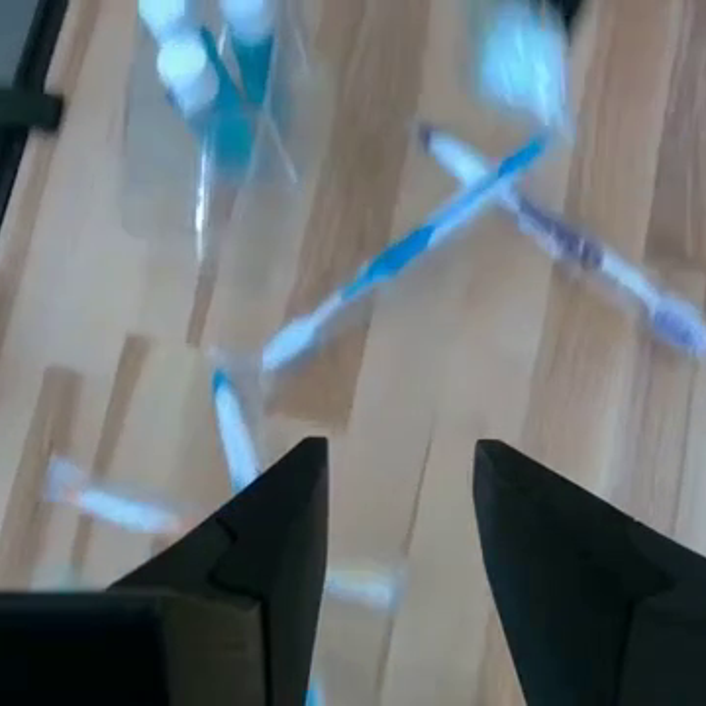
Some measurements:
does the gripper need to shift right to line up with the white cap located at (187, 71)
No
How deep is the white cap located at (187, 71) relative to the fingertips, in the gripper's pointing direction? Roughly is fine.
20 centimeters
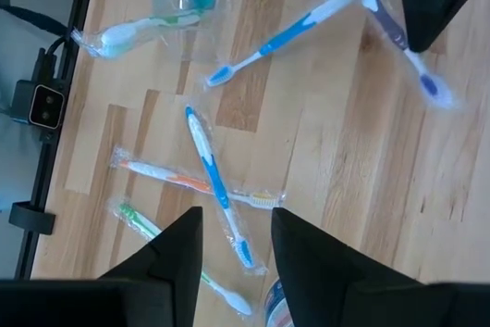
does the gripper need to shift right to line up with the brush located at (140, 222)
No
How deep is the blue toothbrush located at (200, 137) relative to the fingertips, in the gripper's pointing direction? Roughly is fine.
22 centimeters
